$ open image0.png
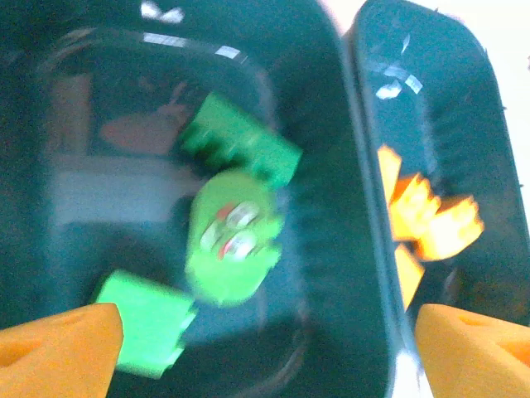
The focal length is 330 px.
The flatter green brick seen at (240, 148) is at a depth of 17.7cm.
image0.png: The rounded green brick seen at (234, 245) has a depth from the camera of 16.6cm.
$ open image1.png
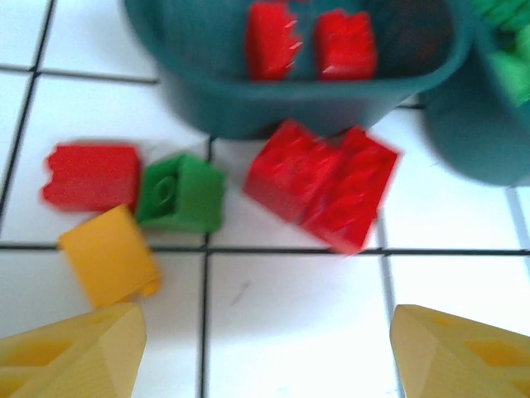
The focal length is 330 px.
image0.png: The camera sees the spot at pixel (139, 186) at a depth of 17.7cm.
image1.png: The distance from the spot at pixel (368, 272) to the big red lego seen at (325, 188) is 5.5cm.
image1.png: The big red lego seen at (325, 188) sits 16.6cm from the camera.
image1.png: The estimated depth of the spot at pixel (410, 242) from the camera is 19.1cm.
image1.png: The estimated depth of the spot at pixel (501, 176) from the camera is 19.8cm.
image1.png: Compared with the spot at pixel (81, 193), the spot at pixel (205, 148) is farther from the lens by 3.5cm.
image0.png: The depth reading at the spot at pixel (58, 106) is 16.2cm.
